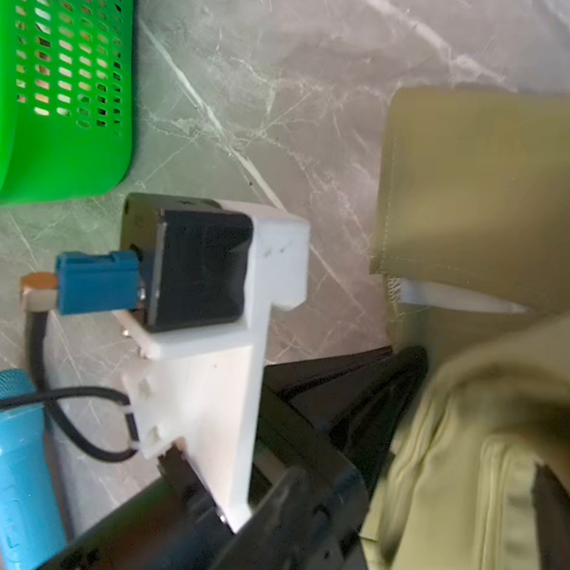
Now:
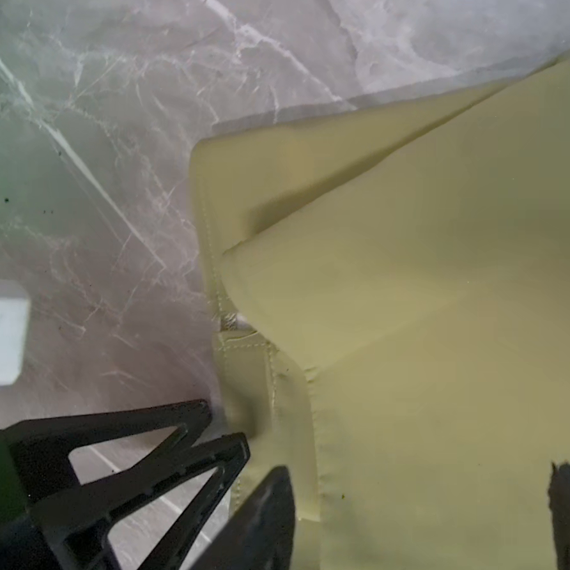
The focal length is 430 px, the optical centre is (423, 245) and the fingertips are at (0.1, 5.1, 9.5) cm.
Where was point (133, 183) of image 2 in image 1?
[329, 220]
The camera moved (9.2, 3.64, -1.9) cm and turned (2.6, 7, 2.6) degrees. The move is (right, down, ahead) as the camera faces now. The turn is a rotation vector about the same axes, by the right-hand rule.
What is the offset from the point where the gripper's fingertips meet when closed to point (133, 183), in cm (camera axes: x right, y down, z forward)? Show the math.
In image 1: (329, 220)
Lens distortion: small
With the camera's turn undone = (329, 220) rotated by (-2.6, -7, -2.6) degrees = (272, 245)
Disparity in x = 272 − 133 = 139 px
Pixels from centre = 272 − 423 = -151 px
Depth = (focal length × move right − pixels from centre × move ahead) / disparity = (430 × 9.2 − (-151) × (-1.9)) / 139 = (3956 − 286.9) / 139 = 3669.1 / 139 = 26.4 cm
Right of the camera ≈ -17.8 cm
Down from the camera ≈ -3.6 cm
From the fingertips = (right, down, depth) − fingertips = (-17.8, -3.6, 26.4) − (0.1, 5.1, 9.5) = (-17.9, -8.7, 16.9) cm
Would closing now pinch that exact spot? no
